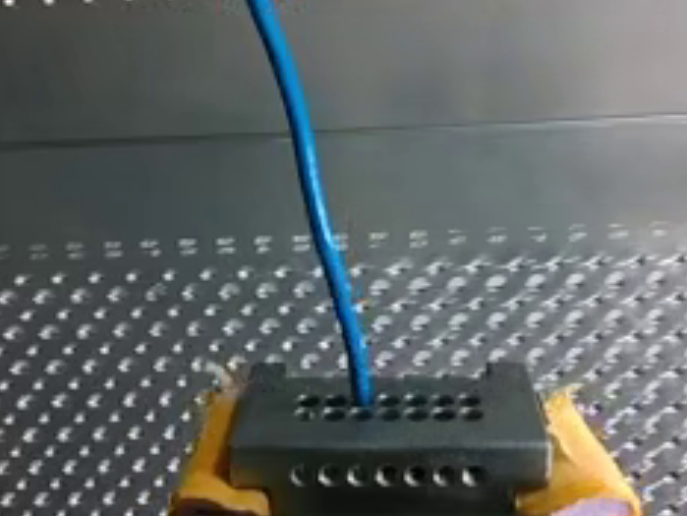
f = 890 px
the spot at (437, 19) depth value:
16.7in
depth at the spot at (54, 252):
18.7in
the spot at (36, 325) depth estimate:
19.1in
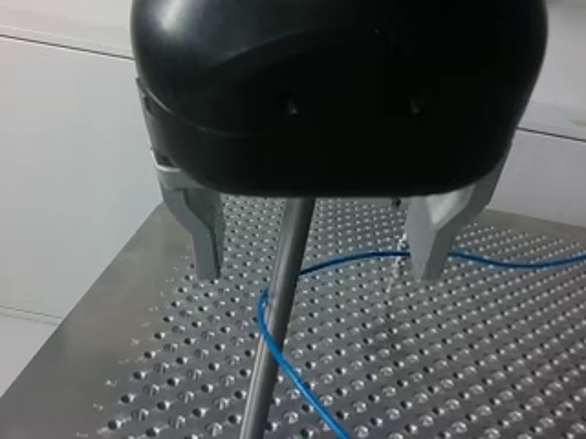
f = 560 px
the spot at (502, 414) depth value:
13.8in
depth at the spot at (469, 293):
19.4in
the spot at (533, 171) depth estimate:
46.4in
